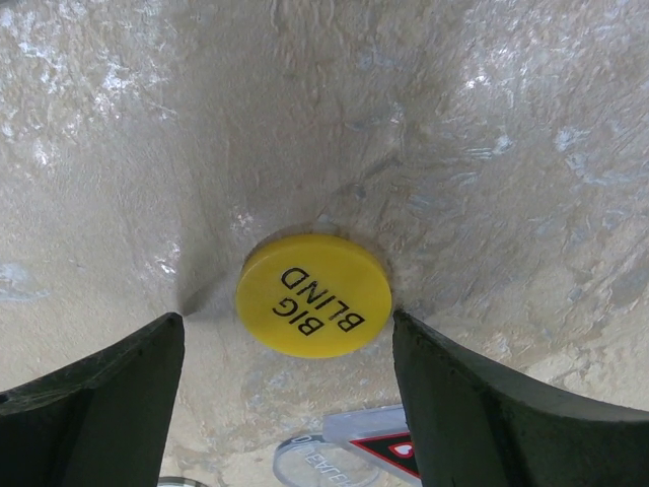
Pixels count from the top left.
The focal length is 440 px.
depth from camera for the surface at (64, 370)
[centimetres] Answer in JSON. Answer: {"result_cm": 8.6}
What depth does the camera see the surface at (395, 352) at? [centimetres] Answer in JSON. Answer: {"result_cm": 14.4}
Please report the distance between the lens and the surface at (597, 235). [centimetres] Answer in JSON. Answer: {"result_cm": 13.2}
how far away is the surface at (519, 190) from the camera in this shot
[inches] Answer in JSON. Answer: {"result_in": 4.9}
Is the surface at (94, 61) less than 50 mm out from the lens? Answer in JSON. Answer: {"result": false}
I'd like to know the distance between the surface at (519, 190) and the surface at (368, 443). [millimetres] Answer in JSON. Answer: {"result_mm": 120}
